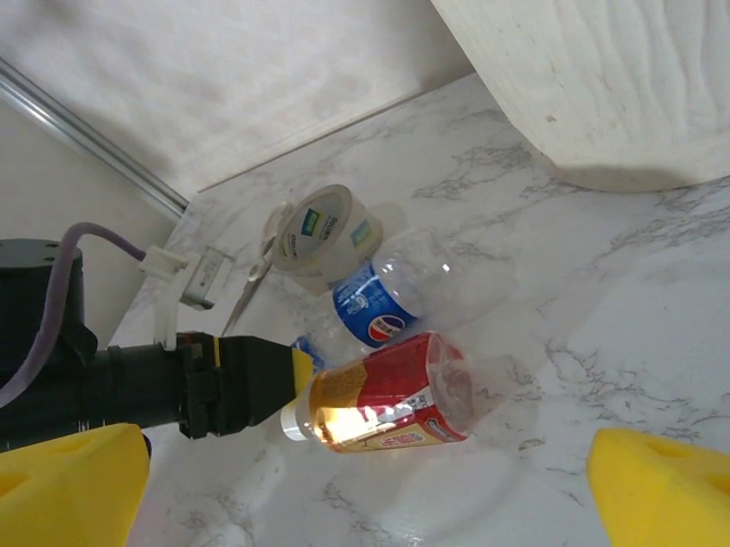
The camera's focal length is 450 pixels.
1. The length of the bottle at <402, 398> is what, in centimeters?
12.2
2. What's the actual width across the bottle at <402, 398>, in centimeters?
5.7
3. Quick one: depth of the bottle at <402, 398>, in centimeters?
24.6
